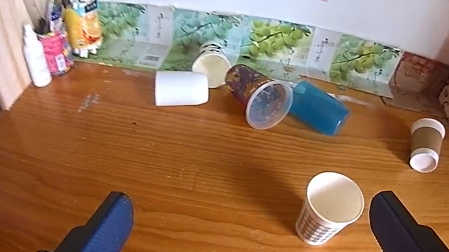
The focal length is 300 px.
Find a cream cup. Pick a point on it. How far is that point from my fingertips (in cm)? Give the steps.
Where the fingertips would meet: at (247, 188), depth ≈ 13.1 cm
Cream cup: at (210, 66), depth ≈ 55.7 cm
Ahead = object depth − fingertip depth = 55.7 − 13.1 = 42.6 cm
Right of the fingertips ≈ -7.2 cm
Down from the fingertips ≈ -11.7 cm
Distance = √(ahead² + right² + down²) = √(42.6² + (-7.2)² + (-11.7)²) = 44.8 cm
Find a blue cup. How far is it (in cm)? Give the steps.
Location: (319, 112)
Edges: (292, 95), (343, 123)
Size in pixels = √((343 − 292)² + (123 − 95)²) = 58 px
Real size ≈ 10.1 cm
Depth = focal length × real size / size in pixels = 300 × 10.1 / 58 = 52.2 cm
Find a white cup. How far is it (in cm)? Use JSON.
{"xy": [182, 88], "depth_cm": 50.4}
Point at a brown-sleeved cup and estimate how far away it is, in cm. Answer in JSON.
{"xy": [425, 144], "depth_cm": 47.1}
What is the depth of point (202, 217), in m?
0.38
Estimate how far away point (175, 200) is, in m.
0.39
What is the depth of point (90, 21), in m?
0.56
